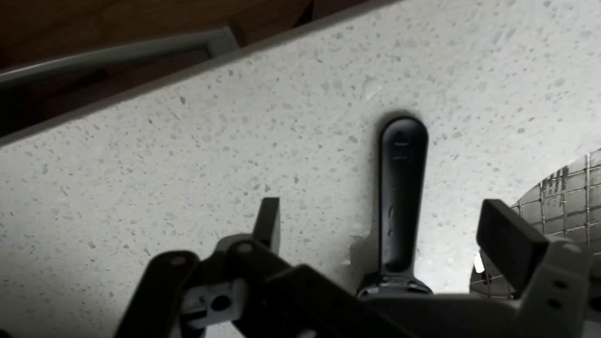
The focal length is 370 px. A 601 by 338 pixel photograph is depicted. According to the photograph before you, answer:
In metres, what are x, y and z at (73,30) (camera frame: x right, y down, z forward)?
(-0.623, -0.380, 1.031)

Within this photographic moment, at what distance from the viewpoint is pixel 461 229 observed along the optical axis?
21.2 centimetres

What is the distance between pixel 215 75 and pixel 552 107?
162mm

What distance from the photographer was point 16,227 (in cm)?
22.4

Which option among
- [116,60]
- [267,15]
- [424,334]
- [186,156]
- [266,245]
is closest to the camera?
[424,334]

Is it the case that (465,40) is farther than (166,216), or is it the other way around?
(166,216)

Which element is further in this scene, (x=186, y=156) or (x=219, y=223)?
(x=219, y=223)

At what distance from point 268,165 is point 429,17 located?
0.341ft

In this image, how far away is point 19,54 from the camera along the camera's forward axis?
106.6cm

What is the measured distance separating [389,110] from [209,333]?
20.2 centimetres

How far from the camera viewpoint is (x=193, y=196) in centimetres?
20.8

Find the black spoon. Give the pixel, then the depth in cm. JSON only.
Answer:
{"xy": [403, 198], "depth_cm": 18.9}

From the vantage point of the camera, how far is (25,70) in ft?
0.850

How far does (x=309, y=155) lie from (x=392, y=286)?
0.089 metres

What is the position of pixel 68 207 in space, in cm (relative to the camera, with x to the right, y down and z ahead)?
(-13.3, 2.2, 21.5)

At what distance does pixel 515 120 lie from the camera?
0.179 m

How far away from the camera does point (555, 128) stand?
18.1 centimetres

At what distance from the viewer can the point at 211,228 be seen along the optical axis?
0.219 meters
